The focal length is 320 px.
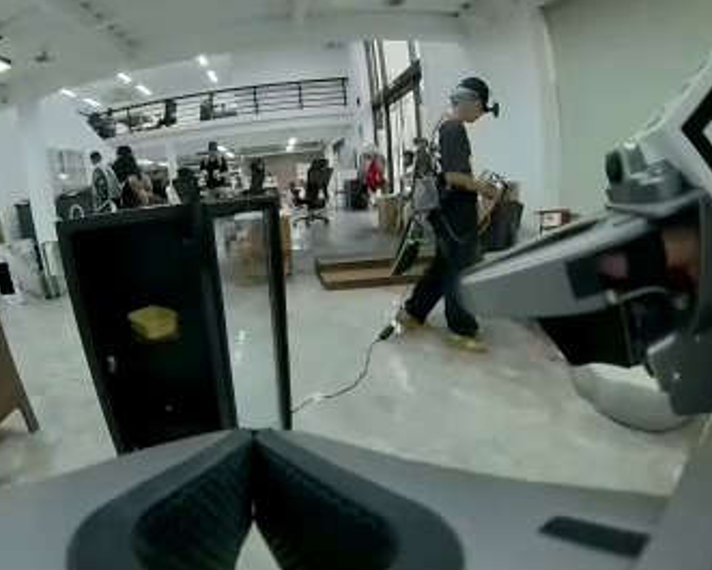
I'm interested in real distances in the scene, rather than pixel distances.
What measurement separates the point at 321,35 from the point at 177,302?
3.54 meters

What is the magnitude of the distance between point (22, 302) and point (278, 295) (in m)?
4.07

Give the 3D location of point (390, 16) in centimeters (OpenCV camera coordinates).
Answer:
(59.5, -296.3, 315.1)

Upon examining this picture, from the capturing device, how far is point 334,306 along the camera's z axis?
287.3 centimetres

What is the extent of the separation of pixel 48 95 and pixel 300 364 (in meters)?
4.56

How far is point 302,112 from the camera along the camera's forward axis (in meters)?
5.01

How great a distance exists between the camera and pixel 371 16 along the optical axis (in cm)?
310.3

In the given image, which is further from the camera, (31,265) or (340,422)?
(31,265)

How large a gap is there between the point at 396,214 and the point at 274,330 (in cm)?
428.0

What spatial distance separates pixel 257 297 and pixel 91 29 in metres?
3.04

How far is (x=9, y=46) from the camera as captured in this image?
143.2 cm

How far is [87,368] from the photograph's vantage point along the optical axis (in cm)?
162.2

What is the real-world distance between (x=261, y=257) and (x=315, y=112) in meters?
5.01

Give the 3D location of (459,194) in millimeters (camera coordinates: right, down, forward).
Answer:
(647, -541, 2040)

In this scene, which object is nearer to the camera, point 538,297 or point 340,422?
point 538,297

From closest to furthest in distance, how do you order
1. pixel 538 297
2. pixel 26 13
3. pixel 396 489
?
1. pixel 396 489
2. pixel 538 297
3. pixel 26 13

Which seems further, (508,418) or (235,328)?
(508,418)

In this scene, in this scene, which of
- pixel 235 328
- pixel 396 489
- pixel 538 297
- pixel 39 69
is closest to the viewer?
pixel 396 489

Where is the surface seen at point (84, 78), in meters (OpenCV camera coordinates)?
(-3.017, -2.559, 2.524)

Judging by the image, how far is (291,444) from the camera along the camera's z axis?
0.322 feet

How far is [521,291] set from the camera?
0.551 feet

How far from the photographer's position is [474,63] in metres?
3.39

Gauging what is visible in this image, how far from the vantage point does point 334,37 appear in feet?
10.13
